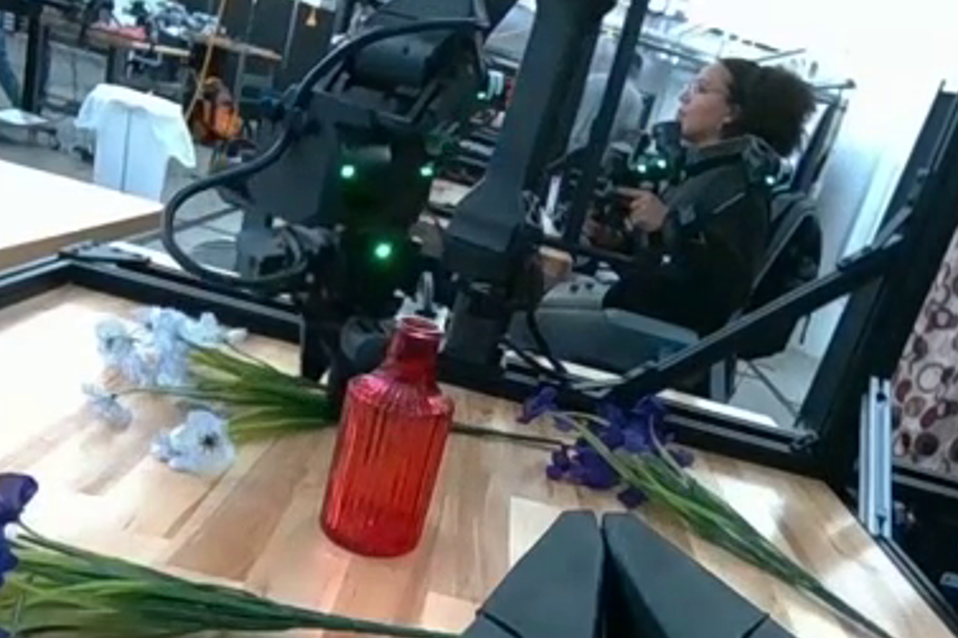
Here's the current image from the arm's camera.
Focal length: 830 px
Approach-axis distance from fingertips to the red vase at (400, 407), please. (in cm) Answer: 31.1
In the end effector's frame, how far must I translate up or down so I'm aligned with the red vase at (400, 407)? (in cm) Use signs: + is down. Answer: 9.1
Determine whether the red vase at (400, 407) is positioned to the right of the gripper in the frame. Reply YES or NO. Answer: NO
